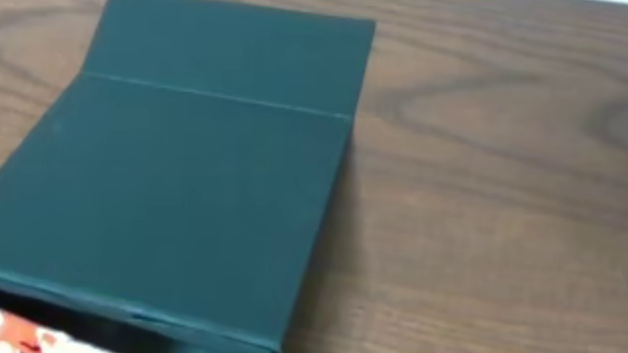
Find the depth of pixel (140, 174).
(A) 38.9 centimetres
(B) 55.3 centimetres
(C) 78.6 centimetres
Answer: (A)
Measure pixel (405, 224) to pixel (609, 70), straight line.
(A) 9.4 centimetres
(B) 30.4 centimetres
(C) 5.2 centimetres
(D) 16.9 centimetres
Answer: (D)
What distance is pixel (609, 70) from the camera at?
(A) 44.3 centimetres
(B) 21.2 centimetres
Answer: (A)
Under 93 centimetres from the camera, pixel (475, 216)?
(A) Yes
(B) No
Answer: (A)
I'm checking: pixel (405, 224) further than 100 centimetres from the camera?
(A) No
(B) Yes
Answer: (A)
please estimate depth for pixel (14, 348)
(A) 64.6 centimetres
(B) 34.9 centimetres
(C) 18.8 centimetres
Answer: (B)
